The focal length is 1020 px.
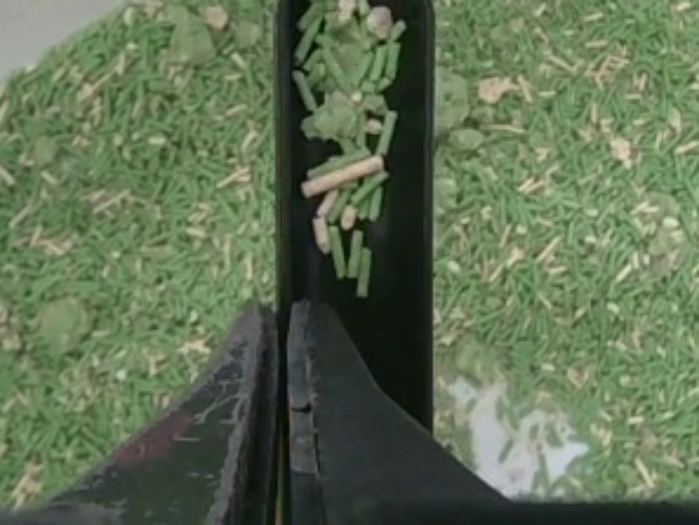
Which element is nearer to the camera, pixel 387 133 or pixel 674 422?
pixel 387 133

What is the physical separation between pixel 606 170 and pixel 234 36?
119 mm

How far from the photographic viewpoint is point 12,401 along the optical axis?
0.273m

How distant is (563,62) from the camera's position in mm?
319

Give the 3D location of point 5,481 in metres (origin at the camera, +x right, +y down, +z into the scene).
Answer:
(-0.090, 0.057, 0.267)

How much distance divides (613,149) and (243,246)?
118mm

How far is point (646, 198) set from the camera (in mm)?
310

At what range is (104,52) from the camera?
0.929ft

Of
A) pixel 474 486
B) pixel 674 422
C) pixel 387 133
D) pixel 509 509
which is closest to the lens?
pixel 509 509

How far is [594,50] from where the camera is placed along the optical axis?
0.320m

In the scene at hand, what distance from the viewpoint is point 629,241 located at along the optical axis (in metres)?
0.305

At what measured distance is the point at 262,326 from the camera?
134mm

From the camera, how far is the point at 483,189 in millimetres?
298

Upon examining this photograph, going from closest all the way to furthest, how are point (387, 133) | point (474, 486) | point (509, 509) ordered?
point (509, 509) < point (474, 486) < point (387, 133)

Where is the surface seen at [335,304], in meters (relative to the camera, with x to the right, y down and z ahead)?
(-0.002, 0.006, 0.147)

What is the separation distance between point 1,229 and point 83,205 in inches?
0.90

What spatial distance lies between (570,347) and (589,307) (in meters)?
0.013

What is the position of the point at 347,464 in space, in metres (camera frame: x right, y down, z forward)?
(0.000, 0.017, 0.088)

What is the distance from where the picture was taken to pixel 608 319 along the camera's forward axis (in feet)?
0.991

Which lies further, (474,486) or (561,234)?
(561,234)

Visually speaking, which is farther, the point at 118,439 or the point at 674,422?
the point at 674,422

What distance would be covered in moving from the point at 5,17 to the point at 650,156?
19.3 centimetres

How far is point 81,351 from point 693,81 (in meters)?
0.202
